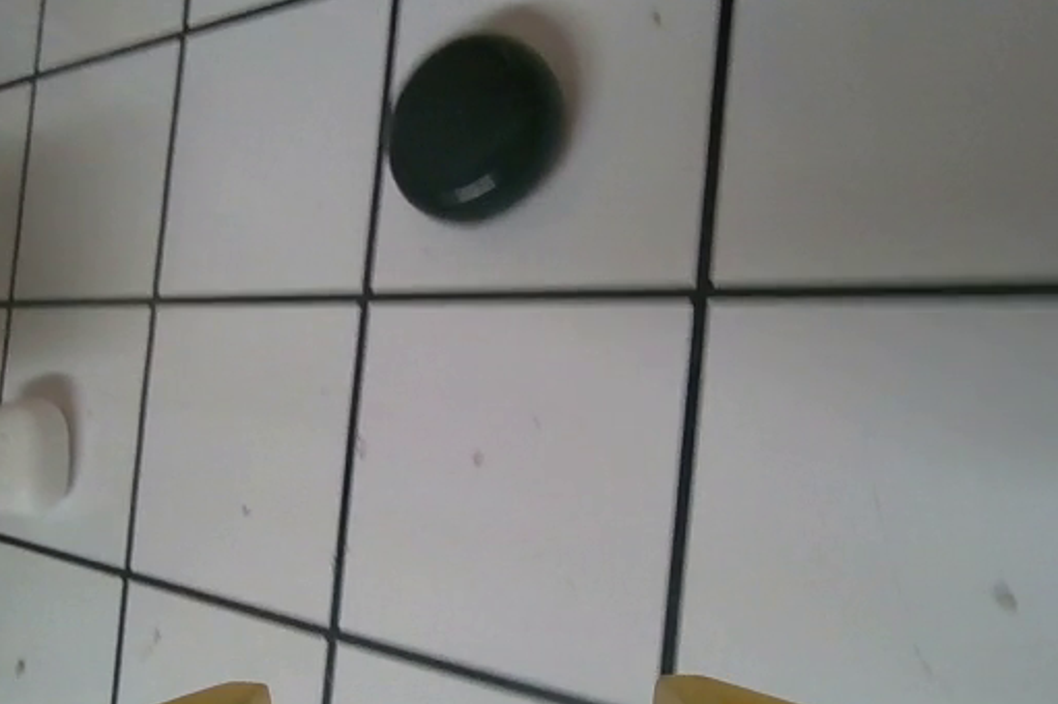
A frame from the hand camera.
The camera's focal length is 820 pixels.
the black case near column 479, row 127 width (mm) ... 49
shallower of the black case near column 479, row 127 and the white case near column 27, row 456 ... black case
